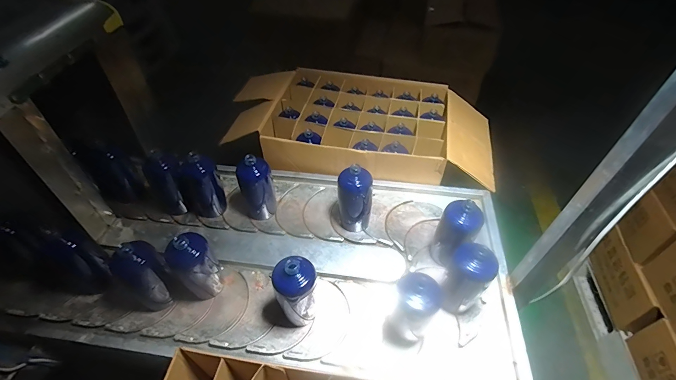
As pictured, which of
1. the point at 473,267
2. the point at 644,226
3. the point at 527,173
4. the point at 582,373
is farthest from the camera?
the point at 527,173

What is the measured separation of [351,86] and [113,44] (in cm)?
68.1

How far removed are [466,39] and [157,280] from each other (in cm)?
160.7

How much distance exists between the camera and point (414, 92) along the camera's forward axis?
1160mm

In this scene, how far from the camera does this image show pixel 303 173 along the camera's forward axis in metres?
1.034

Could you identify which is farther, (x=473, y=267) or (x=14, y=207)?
(x=14, y=207)

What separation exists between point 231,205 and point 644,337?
1400mm

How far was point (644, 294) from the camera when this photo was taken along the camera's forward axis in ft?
3.762

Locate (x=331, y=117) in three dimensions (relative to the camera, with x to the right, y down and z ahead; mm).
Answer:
(-21, -223, 1058)

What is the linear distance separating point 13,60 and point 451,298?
91.1cm

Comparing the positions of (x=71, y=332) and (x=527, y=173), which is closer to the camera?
(x=71, y=332)

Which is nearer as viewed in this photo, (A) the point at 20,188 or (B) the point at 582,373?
(A) the point at 20,188

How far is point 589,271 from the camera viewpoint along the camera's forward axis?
1.433 m

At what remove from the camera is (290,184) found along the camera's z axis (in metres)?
0.999

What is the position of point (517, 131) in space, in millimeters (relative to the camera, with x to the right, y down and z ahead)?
(982, -317, 1872)

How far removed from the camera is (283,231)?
2.948ft

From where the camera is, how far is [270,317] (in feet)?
2.398

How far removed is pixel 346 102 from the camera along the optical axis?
1.115 m

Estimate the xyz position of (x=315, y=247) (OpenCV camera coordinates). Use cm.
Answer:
(-5.6, 14.1, 84.8)

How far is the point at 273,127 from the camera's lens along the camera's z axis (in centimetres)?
104.4

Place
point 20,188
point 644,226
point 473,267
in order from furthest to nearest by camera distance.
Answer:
1. point 644,226
2. point 20,188
3. point 473,267

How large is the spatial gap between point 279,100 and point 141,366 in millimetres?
980

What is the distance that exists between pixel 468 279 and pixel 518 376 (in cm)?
20.6
